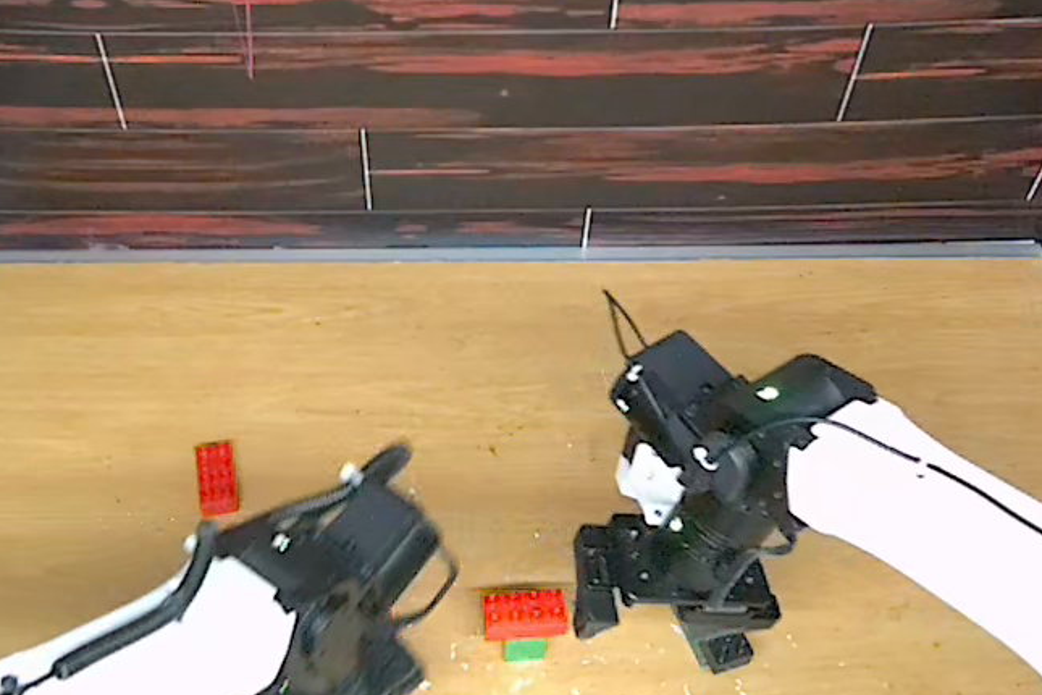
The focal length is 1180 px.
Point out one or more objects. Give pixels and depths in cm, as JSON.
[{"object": "red long lego brick", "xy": [521, 613], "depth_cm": 90.6}]
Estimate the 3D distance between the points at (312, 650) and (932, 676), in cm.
55.9
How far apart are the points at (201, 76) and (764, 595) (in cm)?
66.8
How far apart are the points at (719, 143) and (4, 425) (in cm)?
72.4
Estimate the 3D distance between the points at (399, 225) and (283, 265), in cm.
12.8
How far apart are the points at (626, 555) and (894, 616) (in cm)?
33.3
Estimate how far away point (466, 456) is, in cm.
107.5
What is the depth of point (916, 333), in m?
1.155
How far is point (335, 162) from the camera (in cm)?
115.4
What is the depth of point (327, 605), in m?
0.625
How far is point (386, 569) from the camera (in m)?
0.715
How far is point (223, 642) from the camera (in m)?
0.611
